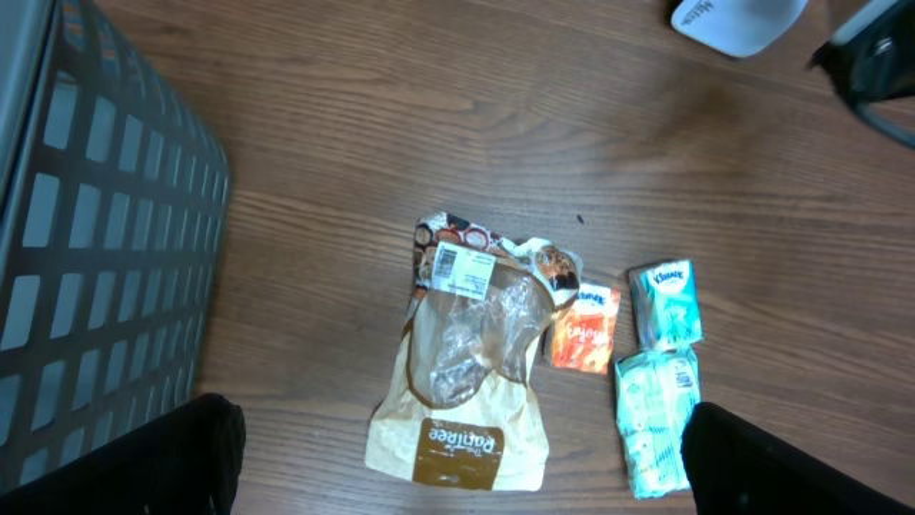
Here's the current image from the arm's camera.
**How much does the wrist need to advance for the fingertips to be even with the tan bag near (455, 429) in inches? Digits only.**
8.1

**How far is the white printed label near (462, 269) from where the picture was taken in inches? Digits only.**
14.8

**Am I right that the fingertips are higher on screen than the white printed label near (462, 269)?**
no

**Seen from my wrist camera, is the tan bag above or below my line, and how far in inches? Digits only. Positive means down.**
8.5

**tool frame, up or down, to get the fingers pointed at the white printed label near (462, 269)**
down

